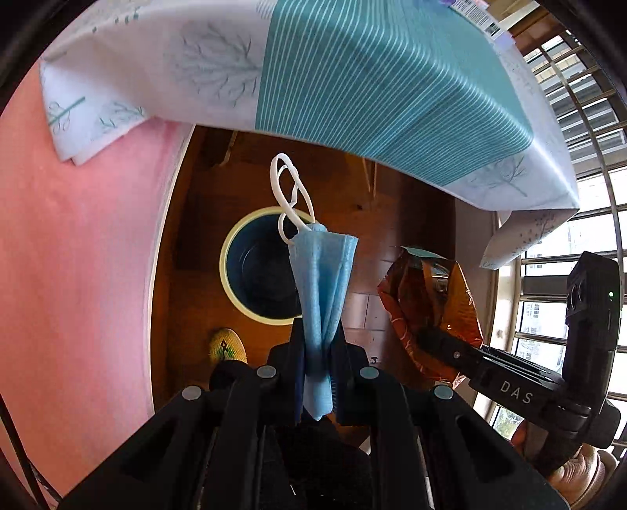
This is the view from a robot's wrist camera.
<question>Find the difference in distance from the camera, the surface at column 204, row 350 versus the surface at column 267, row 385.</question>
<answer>The distance from the camera to the surface at column 204, row 350 exceeds that to the surface at column 267, row 385 by 23.1 inches.</answer>
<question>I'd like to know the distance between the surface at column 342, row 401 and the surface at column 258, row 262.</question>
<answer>In the real scene, the surface at column 342, row 401 and the surface at column 258, row 262 are separated by 25.5 inches, point to point.</answer>
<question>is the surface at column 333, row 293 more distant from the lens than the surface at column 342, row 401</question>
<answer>yes</answer>
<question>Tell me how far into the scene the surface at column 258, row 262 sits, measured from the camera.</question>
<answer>The photo places the surface at column 258, row 262 at a depth of 27.1 inches.</answer>
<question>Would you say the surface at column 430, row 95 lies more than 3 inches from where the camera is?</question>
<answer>yes</answer>
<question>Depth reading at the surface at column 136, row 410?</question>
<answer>The camera is separated from the surface at column 136, row 410 by 11.4 inches.</answer>
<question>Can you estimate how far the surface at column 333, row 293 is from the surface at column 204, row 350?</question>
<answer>The direct distance between the surface at column 204, row 350 and the surface at column 333, row 293 works out to 27.6 inches.</answer>
